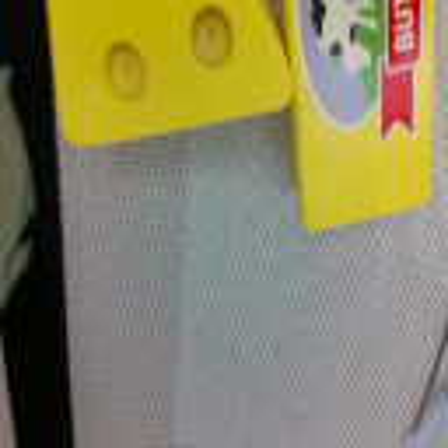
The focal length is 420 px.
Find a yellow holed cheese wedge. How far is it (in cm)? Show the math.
Position in the image: (166, 71)
Opposite edges: (54, 73), (288, 73)
Size in the image = 288 - 54 = 234 px
Actual size ≈ 4.6 cm
Distance from the camera = focal length * actual size / size in the image = 420 * 4.6 / 234 = 8.3 cm
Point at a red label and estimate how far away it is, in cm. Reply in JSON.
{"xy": [397, 99], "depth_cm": 10.2}
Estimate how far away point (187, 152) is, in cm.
12.2
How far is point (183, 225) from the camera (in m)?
0.129
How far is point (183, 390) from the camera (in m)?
0.147
